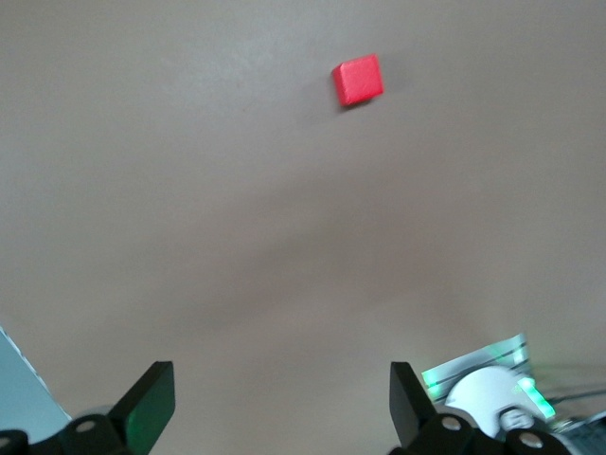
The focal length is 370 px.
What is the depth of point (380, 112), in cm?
52.3
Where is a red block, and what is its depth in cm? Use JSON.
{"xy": [358, 82], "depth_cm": 46.3}
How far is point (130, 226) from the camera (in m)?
0.525
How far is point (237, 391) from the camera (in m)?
0.627
